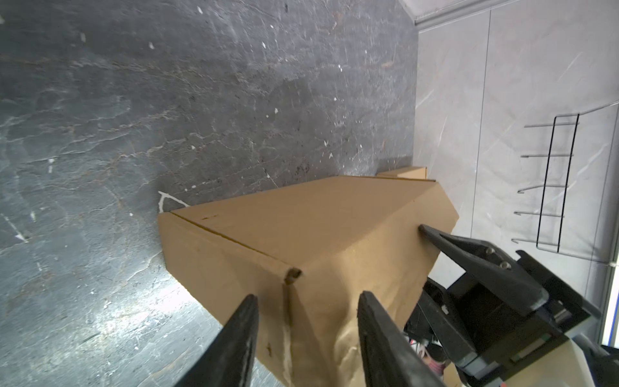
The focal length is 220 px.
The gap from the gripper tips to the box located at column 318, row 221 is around 5.8 centimetres.
